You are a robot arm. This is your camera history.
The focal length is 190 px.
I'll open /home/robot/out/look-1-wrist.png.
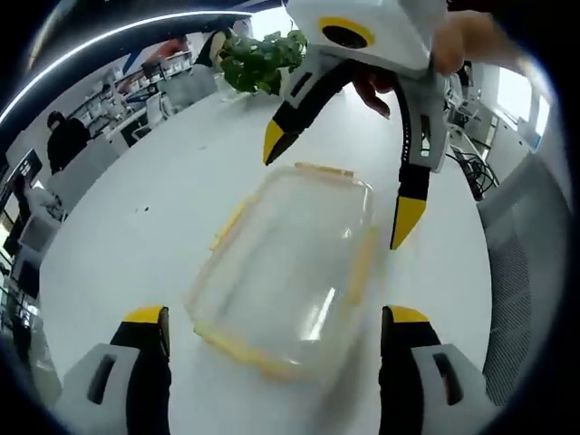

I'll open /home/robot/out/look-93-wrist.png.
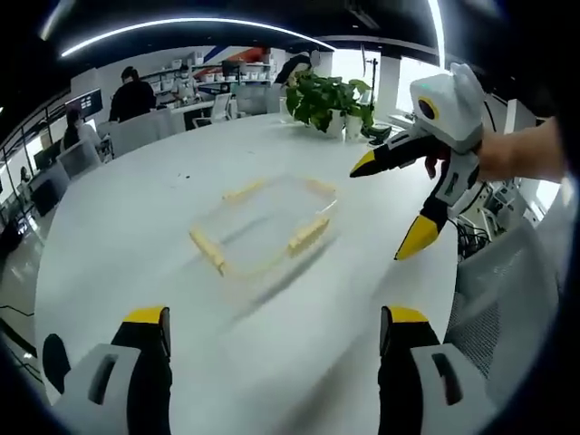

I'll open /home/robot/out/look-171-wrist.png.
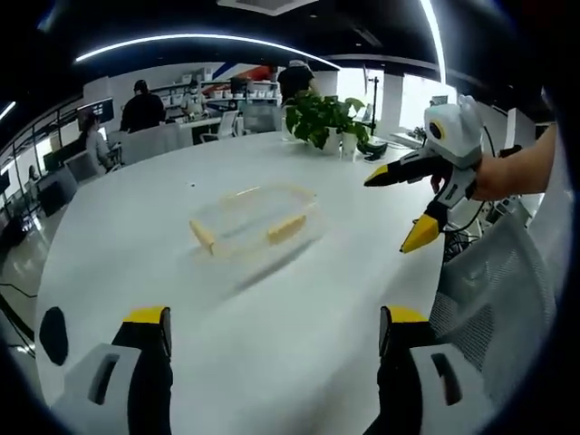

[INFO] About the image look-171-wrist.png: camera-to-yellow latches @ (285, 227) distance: 23.5 cm
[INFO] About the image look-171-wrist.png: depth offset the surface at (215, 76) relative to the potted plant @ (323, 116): 290.8 cm
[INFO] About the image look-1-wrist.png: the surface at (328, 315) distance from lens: 16.5 cm
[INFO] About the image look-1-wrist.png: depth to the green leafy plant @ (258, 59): 43.8 cm
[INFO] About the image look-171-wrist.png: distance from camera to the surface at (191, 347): 16.0 cm
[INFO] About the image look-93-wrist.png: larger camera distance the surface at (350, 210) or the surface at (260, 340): the surface at (350, 210)
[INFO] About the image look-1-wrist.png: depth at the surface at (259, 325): 16.7 cm
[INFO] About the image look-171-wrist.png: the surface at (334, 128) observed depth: 70.8 cm
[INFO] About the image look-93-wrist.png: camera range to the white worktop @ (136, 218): 31.2 cm
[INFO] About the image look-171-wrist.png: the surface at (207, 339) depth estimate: 17.1 cm
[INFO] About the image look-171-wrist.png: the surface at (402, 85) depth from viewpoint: 314.9 cm
